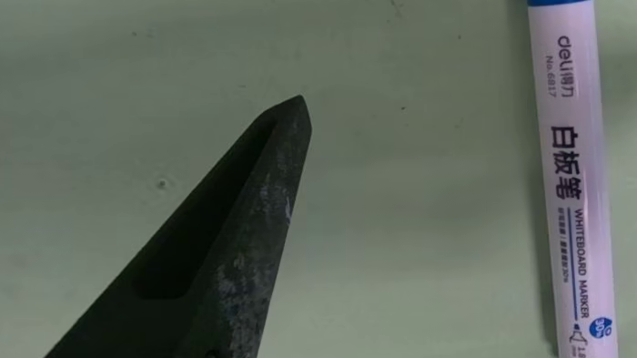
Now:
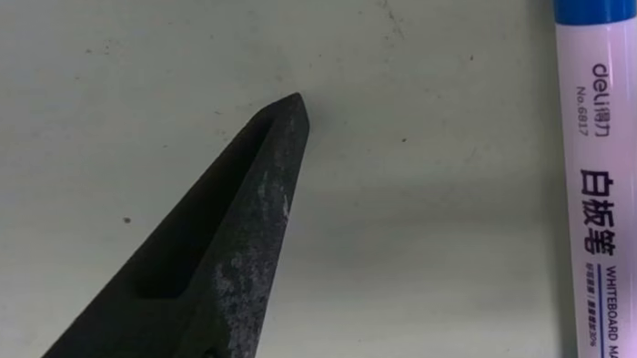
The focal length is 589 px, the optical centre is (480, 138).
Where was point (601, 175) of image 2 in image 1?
[568, 130]
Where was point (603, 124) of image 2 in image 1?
[568, 86]
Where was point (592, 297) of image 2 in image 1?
[564, 237]
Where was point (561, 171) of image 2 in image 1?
[535, 128]
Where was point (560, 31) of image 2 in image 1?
[531, 11]
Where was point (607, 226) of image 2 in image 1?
[574, 174]
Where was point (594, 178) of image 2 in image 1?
[562, 132]
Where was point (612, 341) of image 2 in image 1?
[582, 276]
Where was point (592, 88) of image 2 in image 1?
[558, 57]
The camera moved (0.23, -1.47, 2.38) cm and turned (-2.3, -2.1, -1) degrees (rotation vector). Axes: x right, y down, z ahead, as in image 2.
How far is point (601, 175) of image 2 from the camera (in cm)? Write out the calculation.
In image 1: (568, 130)
Lens distortion: small
Corrected for the turn = (568, 130) rotated by (2.3, 2.1, 1) degrees = (591, 108)
Disparity in y = 108 - 175 = -67 px
Pixels from centre = 108 - 138 = -30 px
Depth = (focal length · move down - pixels from centre · move ahead) / disparity = (589 · (-1.47) - (-30) · 2.38) / (-67) = (-865.83 - (-71.4)) / (-67) = -794.43 / (-67) = 11.9 cm
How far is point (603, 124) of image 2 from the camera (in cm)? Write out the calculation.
In image 1: (568, 86)
Lens distortion: small
Corrected for the turn = (568, 86) rotated by (2.3, 2.1, 1) degrees = (592, 63)
Disparity in y = 63 - 124 = -61 px
Pixels from centre = 63 - 138 = -75 px
Depth = (focal length · move down - pixels from centre · move ahead) / disparity = (589 · (-1.47) - (-75) · 2.38) / (-61) = (-865.83 - (-178.5)) / (-61) = -687.33 / (-61) = 11.3 cm
